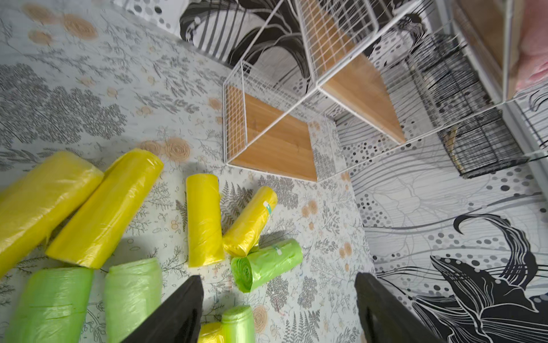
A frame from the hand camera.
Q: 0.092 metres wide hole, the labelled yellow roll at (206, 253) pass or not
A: yes
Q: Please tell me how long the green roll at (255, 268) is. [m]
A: around 0.140 metres
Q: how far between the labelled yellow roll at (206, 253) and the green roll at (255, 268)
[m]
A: around 0.087 metres
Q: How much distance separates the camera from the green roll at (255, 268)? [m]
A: around 0.316 metres
